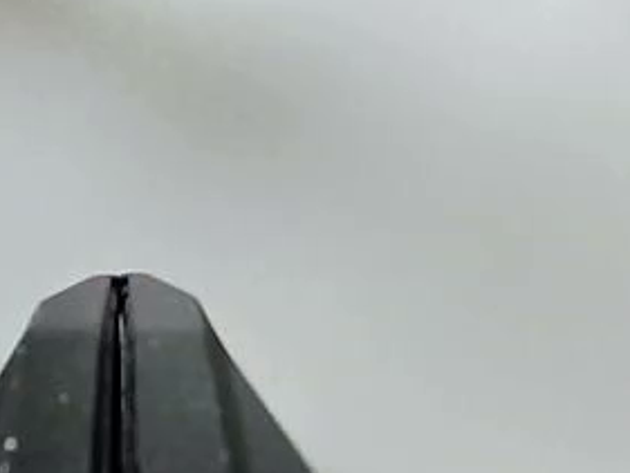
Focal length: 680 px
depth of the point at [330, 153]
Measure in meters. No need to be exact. It's about 0.13 m away.
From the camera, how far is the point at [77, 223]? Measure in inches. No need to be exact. 4 in from the camera.
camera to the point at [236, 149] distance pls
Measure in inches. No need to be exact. Close to 5 in.
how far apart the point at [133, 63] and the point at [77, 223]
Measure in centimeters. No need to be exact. approx 4 cm
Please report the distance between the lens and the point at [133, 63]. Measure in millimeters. Somewhere near 133 mm.
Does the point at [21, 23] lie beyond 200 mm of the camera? No.
